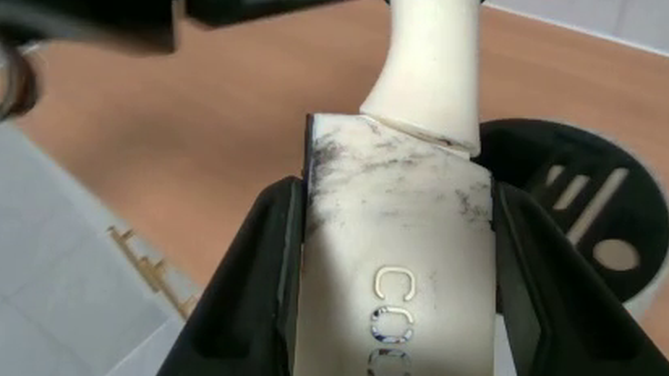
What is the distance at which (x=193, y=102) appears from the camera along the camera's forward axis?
29.25 inches

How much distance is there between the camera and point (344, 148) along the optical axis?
0.503 feet

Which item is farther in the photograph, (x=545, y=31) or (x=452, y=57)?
(x=545, y=31)

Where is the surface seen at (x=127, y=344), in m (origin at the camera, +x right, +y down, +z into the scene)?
(-0.506, 0.383, 1.294)

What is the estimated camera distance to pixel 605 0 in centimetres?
64.5

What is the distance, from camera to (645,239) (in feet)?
0.955

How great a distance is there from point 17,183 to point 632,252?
1003mm

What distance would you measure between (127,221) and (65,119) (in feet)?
0.910

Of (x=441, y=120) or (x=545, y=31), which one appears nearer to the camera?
(x=441, y=120)

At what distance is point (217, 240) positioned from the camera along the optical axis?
0.547m

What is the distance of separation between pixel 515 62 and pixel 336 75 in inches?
9.30

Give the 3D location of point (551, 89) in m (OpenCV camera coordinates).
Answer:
(0.259, -0.117, 0.625)

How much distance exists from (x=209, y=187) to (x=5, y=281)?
0.659 m

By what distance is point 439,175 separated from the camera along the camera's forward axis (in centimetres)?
14.8

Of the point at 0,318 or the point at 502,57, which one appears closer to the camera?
the point at 502,57

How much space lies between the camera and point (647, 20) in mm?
621

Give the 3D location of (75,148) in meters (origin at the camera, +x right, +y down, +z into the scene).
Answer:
(-0.344, -0.052, 0.717)

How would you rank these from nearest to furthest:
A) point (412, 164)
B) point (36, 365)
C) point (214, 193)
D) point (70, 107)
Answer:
point (412, 164)
point (214, 193)
point (70, 107)
point (36, 365)

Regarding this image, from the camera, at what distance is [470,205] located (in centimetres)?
14.5

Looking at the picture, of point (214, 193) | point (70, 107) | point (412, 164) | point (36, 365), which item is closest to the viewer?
point (412, 164)

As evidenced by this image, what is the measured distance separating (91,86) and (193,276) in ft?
1.507

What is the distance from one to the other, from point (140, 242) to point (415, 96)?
475 mm

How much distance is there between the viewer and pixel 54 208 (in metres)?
1.033
